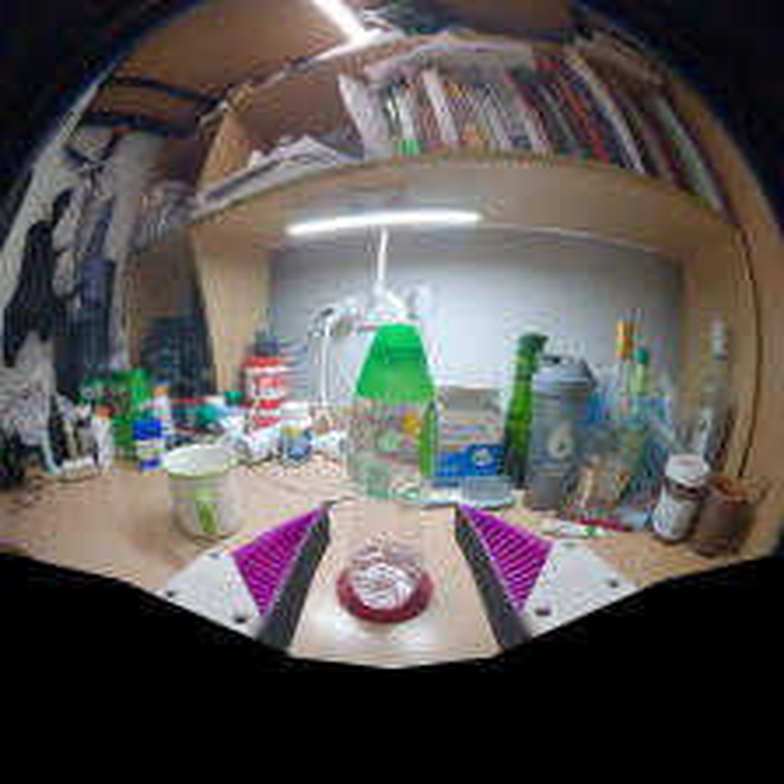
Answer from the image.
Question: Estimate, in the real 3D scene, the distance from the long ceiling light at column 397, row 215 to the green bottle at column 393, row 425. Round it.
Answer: roughly 0.34 metres

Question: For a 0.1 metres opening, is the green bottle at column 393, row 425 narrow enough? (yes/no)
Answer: yes

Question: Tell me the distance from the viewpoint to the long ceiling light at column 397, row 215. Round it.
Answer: roughly 0.39 metres

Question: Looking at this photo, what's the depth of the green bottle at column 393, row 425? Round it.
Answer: roughly 0.18 metres

